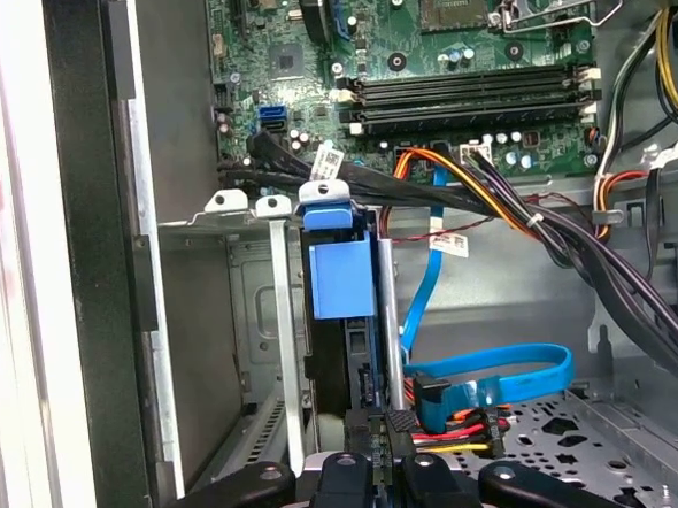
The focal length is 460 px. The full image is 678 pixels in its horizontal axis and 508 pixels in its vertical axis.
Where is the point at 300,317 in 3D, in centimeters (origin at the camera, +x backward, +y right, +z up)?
(-16.5, -1.4, -2.3)

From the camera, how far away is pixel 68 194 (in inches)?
5.72

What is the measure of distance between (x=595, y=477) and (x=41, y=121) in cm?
40.6

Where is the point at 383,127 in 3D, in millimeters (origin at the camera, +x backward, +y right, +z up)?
(-279, 27, 78)

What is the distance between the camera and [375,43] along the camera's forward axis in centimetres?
29.4

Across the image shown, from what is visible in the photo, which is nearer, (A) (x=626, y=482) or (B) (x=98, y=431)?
(B) (x=98, y=431)

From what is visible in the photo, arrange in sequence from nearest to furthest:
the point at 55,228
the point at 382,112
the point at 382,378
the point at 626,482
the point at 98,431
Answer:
the point at 98,431 < the point at 382,378 < the point at 626,482 < the point at 382,112 < the point at 55,228

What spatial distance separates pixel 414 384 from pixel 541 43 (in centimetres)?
23.7

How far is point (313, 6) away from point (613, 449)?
0.905ft

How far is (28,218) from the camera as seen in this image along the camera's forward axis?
330mm

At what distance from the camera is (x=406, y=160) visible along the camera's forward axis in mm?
263

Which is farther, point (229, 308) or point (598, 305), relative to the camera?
point (229, 308)

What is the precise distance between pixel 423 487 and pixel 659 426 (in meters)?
0.221

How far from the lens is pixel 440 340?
31.6cm

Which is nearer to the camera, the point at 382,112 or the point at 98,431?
the point at 98,431

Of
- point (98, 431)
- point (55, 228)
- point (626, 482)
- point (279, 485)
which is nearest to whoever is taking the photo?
point (279, 485)

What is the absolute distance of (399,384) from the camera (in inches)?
6.70

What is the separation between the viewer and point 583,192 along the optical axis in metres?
0.295

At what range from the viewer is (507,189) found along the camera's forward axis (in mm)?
242

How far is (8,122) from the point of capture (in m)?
0.328

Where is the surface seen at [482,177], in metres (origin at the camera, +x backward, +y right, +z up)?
(-0.251, 0.079, 0.042)

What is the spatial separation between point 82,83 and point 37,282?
24.4 centimetres

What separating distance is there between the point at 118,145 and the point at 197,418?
133 millimetres
